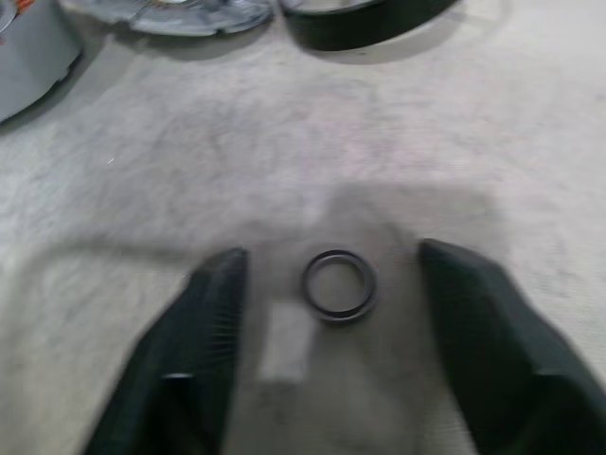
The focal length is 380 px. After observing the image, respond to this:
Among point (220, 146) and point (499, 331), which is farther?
point (220, 146)

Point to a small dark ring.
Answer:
(338, 285)

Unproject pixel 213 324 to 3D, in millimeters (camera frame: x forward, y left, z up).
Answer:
(70, 16, -18)

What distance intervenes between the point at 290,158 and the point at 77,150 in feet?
0.277

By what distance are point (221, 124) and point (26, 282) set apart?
0.083 metres

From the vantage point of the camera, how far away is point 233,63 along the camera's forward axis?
0.530 feet

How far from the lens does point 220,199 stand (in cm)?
12.5

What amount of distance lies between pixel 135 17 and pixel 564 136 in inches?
6.76

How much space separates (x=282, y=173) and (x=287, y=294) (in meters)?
0.044

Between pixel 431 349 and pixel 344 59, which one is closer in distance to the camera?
pixel 431 349

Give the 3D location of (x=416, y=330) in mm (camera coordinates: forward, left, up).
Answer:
(94, -30, -25)

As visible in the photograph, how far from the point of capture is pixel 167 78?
0.529 ft

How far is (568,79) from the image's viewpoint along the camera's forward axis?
0.137 metres

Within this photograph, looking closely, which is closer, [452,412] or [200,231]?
[452,412]

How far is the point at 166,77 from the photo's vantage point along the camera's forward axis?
162 millimetres

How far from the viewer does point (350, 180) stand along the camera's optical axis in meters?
0.124

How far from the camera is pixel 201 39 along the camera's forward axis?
0.566 feet

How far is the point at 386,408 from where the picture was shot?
86 mm
